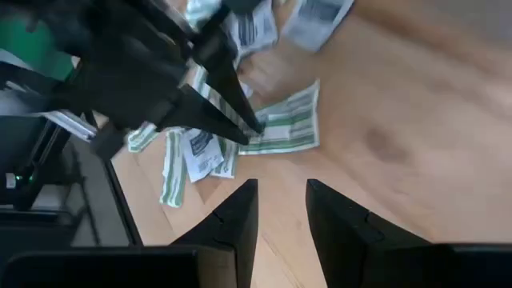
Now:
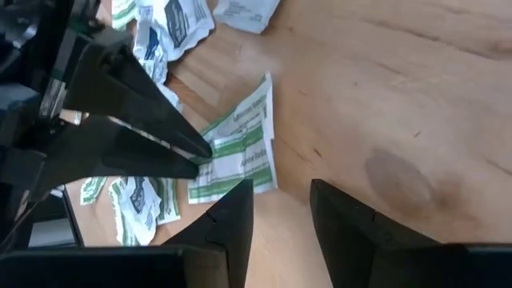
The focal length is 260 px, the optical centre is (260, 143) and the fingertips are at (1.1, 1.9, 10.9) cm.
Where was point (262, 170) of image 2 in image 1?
[305, 136]
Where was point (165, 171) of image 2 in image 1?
[228, 132]
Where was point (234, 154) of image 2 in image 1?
[283, 125]
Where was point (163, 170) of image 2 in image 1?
[227, 130]
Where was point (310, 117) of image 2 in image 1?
[340, 109]
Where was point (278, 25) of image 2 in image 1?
[326, 48]
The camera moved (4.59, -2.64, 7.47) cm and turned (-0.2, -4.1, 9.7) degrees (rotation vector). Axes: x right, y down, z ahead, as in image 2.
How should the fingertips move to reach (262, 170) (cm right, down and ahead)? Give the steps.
Match in image 1: (305, 136)
Lens distortion: small
With the camera's turn undone = (305, 136) rotated by (0.2, 4.1, -9.7) degrees = (322, 126)
Parallax in x = 322 − 262 = 60 px
Pixels from centre = 322 − 260 = 62 px
Depth = (focal length × move right − pixels from centre × move ahead) ÷ parallax = (260 × 4.59 − 62 × 7.47) ÷ 60 = (1193.4 − 463.14) ÷ 60 = 730.26 ÷ 60 = 12.2 cm
Right of the camera = (x − centre x) × depth ÷ focal length = (262 − 260) × 12.2 ÷ 260 = 0.1 cm
Down from the camera = (y − centre y) × depth ÷ focal length = (170 − 143) × 12.2 ÷ 260 = 1.3 cm
From the fingertips = (right, down, depth) − fingertips = (0.1, 1.3, 12.2) − (1.1, 1.9, 10.9) = (-1.0, -0.6, 1.3) cm
Between the fingers? maybe
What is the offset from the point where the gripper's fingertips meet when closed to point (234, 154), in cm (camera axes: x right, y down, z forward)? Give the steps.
Match in image 1: (283, 125)
Lens distortion: small
With the camera's turn undone = (283, 125) rotated by (0.2, 4.1, -9.7) degrees = (298, 119)
Parallax in x = 298 − 234 = 64 px
Pixels from centre = 298 − 260 = 38 px
Depth = (focal length × move right − pixels from centre × move ahead) ÷ parallax = (260 × 4.59 − 38 × 7.47) ÷ 64 = (1193.4 − 283.86) ÷ 64 = 909.54 ÷ 64 = 14.2 cm
Right of the camera = (x − centre x) × depth ÷ focal length = (234 − 260) × 14.2 ÷ 260 = -1.4 cm
Down from the camera = (y − centre y) × depth ÷ focal length = (154 − 143) × 14.2 ÷ 260 = 0.6 cm
From the fingertips = (right, down, depth) − fingertips = (-1.4, 0.6, 14.2) − (1.1, 1.9, 10.9) = (-2.5, -1.3, 3.3) cm
Between the fingers? no
